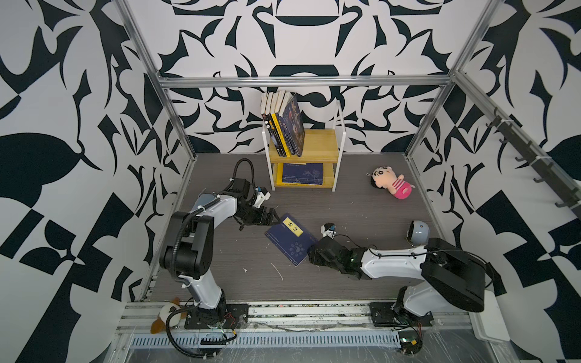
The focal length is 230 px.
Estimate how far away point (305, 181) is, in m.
1.045
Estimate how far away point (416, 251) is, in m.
0.509
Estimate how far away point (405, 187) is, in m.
1.021
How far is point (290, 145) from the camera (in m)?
0.902
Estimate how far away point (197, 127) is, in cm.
115.2
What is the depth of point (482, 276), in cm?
46.5
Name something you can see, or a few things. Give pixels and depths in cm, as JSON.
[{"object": "black deer antler book", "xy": [277, 137], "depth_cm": 85.9}, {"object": "black book standing on shelf", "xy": [265, 117], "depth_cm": 79.8}]
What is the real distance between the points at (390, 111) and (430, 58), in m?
0.262
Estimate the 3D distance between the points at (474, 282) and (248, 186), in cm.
66.4
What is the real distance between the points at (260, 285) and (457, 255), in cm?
62.0
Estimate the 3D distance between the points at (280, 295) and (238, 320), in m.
0.155
